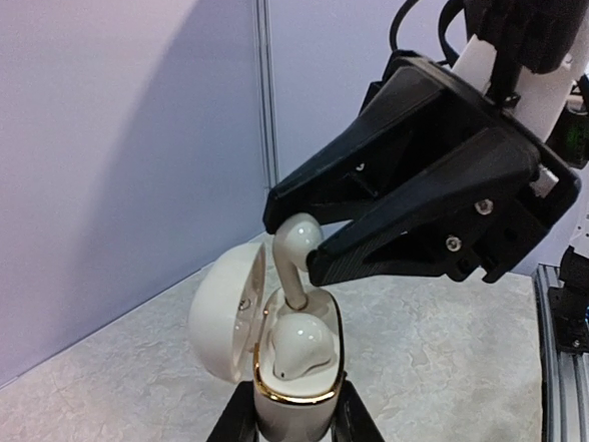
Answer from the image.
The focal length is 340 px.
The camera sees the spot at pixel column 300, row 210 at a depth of 4.0 inches.
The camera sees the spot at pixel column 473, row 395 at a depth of 14.5 inches.
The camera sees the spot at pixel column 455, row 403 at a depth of 14.3 inches.
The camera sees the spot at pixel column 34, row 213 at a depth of 17.2 inches.
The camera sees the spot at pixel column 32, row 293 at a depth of 17.4 inches.
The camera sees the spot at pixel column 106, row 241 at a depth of 22.3 inches.
